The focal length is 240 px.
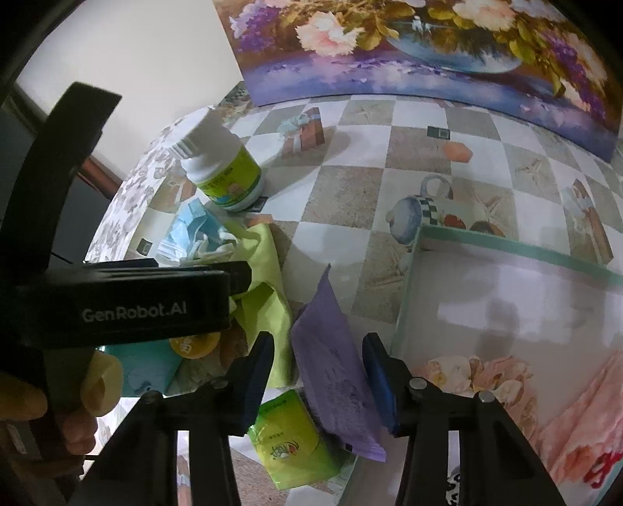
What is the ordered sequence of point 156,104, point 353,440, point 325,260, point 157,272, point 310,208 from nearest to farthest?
point 157,272 < point 353,440 < point 325,260 < point 310,208 < point 156,104

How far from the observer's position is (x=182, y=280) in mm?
78

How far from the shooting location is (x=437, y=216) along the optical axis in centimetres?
16.4

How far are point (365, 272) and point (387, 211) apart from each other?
0.055 meters

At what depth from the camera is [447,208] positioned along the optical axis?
0.536 feet

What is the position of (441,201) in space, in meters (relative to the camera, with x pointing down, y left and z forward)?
(-0.058, -0.101, 0.167)

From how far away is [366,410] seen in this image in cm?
9.7

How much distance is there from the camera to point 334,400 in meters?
0.108

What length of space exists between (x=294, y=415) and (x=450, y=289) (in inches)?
5.02

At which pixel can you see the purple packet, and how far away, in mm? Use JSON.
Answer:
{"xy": [334, 385], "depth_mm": 109}

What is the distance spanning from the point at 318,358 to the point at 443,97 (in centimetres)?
32.2

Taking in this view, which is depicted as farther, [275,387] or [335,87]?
[335,87]

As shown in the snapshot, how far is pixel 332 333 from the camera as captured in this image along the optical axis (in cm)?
11.8

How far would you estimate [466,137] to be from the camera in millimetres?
179

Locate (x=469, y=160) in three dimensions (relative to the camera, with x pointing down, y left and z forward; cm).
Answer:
(-10.5, -14.2, 17.0)

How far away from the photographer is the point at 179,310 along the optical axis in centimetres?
7.8

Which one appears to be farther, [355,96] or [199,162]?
[355,96]

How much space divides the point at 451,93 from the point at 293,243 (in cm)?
27.2
